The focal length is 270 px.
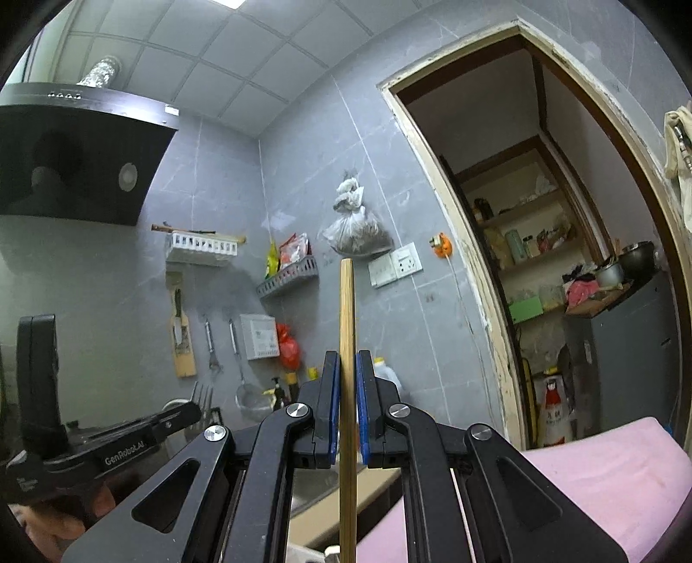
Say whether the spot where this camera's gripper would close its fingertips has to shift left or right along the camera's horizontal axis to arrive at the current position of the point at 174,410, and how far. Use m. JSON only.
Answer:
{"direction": "left", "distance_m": 0.133}

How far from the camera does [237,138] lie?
1239 mm

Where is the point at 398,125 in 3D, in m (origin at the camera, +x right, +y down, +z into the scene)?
(0.196, -0.584, 0.807)

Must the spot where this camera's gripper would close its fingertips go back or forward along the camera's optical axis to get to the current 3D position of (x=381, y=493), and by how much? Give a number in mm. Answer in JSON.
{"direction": "forward", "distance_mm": 287}

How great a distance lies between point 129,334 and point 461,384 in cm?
98.3

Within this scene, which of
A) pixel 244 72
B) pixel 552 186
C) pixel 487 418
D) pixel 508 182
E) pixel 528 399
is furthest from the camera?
pixel 508 182

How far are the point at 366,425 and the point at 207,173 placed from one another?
4.151ft

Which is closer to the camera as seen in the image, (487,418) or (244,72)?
(487,418)

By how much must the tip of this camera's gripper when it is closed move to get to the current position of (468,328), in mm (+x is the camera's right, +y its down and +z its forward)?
(339, 69, 531)

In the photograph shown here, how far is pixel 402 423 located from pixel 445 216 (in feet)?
2.431

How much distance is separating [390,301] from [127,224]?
93.2cm

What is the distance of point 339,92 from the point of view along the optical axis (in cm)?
98.6

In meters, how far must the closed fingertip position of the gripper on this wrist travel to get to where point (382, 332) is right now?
0.707

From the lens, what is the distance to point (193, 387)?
2.323 feet

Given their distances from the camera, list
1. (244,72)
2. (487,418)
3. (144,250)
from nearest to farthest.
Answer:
1. (487,418)
2. (144,250)
3. (244,72)

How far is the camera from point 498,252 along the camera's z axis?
170.1cm

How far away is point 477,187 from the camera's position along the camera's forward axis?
1.840 meters

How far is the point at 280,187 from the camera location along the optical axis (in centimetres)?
117.9

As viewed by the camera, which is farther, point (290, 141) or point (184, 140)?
point (290, 141)

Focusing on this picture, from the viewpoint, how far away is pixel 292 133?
1.165m

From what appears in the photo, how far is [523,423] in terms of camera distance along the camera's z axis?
554 mm

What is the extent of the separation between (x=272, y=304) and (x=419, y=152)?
81.4 cm

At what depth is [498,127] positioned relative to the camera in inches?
56.13

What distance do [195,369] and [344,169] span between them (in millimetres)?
884

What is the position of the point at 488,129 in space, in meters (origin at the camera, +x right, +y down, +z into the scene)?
(1.045, -1.153, 1.455)

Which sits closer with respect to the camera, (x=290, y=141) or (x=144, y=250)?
(x=144, y=250)

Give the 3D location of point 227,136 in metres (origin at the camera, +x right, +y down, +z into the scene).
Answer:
(-0.635, -0.838, 1.184)
